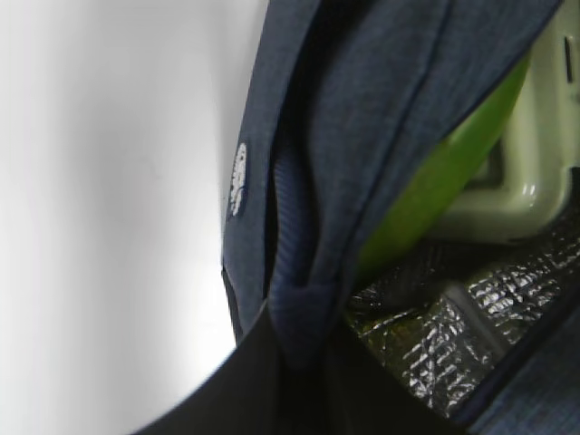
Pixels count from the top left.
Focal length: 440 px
Question: How far off is point (219, 267) from whoever took this picture? Give it in millimeters.
Answer: 240 mm

Question: Tell me if point (153, 136) is farther away than point (290, 308). True or false?
Answer: true

Question: Please tell me the depth of point (166, 48) as seen from the camera. Give it in millimeters.
Answer: 232 mm

Question: What's the distance between point (166, 48) and point (153, 136)? Give it in millimeters.
Answer: 46 mm

Question: What's the camera's distance to point (194, 313)? Give it in millimeters.
Answer: 241 mm

Question: Depth estimate for point (60, 327), please. Give it in millimeters.
Answer: 241 mm

Question: how far away is point (91, 318) from the camera in this shot
Give it in millimeters.
Answer: 241 mm

Question: If I drew a straight line from point (194, 313) to point (219, 267), how long would it be? Give it in millimeters.
Answer: 28 mm

